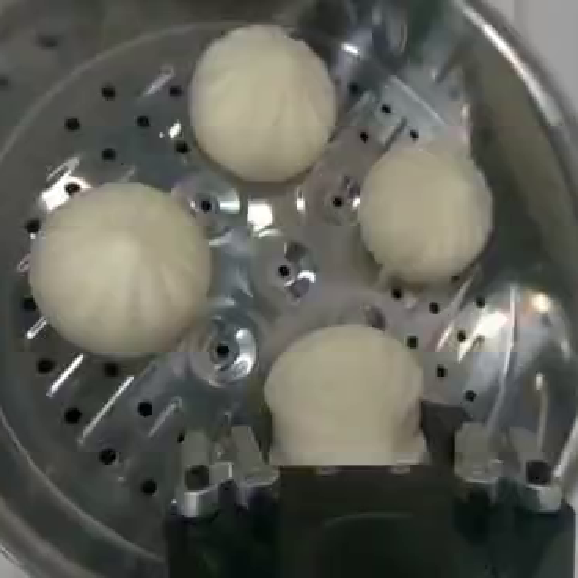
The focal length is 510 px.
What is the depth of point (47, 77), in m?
0.23
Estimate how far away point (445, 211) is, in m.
0.25
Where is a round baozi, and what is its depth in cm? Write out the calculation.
Pixel: (121, 250)
Edges: (30, 270), (211, 270)
Span in pixels = 211 - 30 = 181 px
Real span ≈ 6.9 cm
Depth = focal length · real span / span in pixels = 510 · 6.9 / 181 = 19.4 cm
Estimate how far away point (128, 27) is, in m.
0.25
